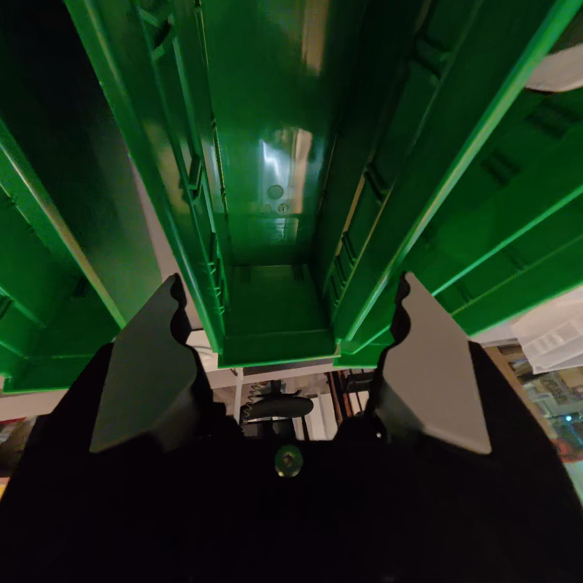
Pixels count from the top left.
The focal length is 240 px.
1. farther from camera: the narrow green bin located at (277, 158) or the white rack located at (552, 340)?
the white rack
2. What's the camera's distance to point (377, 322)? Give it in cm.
19.7 cm
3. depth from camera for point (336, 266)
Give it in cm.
18.4 cm
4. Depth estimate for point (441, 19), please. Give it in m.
0.078 m
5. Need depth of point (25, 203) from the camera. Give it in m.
0.171 m
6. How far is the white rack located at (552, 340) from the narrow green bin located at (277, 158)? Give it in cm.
59.8 cm
